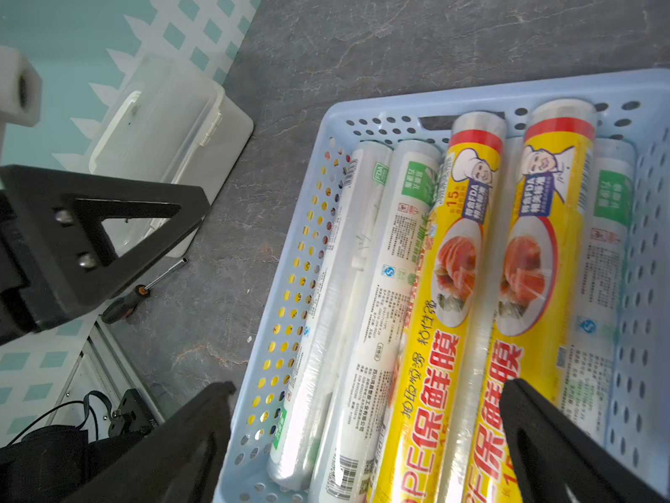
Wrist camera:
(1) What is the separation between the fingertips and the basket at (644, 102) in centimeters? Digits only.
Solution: 22.3
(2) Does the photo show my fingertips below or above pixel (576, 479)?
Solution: above
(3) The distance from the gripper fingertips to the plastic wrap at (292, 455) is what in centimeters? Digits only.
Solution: 19.7
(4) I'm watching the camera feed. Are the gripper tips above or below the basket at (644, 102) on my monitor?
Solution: below
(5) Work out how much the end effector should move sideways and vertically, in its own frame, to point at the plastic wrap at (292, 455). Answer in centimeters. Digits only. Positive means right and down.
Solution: -6.2, 17.1
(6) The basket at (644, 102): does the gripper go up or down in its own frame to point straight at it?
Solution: up
